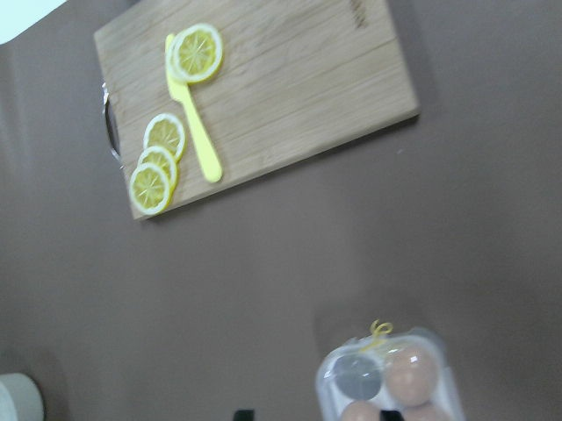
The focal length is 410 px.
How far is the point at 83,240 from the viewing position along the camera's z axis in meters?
0.533

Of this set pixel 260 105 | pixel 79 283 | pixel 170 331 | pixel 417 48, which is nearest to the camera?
pixel 417 48

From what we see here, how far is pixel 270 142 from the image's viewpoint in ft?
1.288

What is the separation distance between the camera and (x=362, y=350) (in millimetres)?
334

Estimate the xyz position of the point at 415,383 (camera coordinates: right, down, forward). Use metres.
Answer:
(0.098, 0.129, 0.298)

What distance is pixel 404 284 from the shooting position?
0.354m

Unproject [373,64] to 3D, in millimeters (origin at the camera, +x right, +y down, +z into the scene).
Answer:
(78, -124, 348)

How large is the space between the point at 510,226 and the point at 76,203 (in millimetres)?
503

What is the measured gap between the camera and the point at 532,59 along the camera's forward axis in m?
0.310

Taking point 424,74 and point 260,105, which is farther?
point 260,105

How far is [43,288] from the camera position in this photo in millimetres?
570

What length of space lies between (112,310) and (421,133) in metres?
0.418

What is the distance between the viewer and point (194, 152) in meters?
0.432

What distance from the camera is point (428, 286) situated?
345mm

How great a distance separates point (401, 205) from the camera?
35.5cm

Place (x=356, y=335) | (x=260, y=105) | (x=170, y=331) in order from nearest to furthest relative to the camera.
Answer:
(x=356, y=335)
(x=260, y=105)
(x=170, y=331)

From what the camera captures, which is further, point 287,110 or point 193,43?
point 193,43

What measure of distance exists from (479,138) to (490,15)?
98 millimetres

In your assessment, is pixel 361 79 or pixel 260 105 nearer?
pixel 361 79

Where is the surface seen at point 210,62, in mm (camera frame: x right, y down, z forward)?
(-73, -149, 413)

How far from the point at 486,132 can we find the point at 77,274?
1.664ft

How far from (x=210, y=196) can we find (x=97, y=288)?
0.700ft

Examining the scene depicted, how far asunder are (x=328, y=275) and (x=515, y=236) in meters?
0.159
